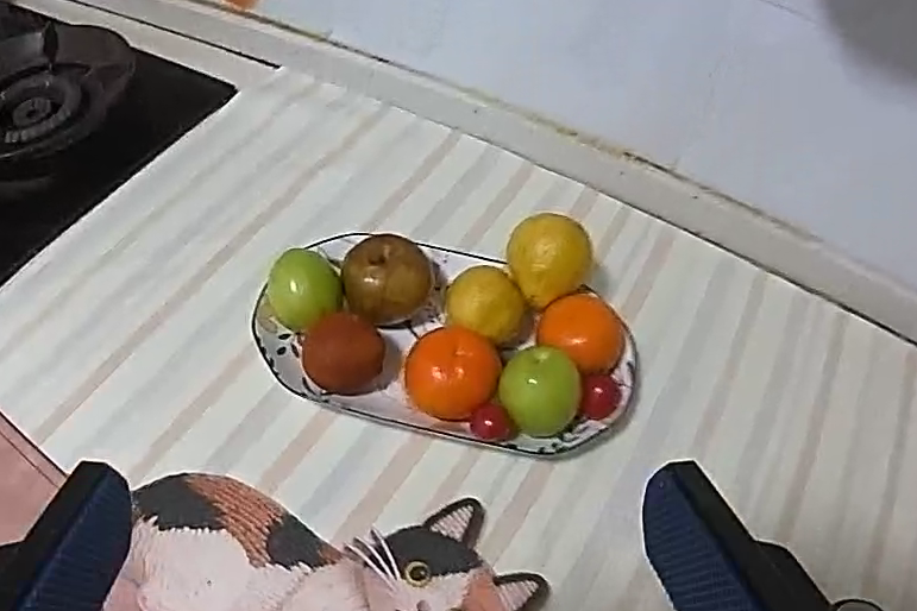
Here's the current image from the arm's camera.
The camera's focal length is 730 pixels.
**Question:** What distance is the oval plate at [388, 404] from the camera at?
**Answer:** 49.2 cm.

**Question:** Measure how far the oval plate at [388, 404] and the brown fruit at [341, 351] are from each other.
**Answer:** 5.4 cm.

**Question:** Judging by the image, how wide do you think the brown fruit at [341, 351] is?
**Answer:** 5.6 cm.

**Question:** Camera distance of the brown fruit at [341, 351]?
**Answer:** 47.1 cm.

